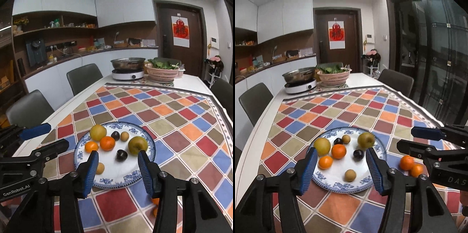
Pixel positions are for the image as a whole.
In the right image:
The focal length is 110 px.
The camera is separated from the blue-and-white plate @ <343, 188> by 20cm.
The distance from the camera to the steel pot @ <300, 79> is 64cm.
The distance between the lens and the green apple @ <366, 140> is 28cm.
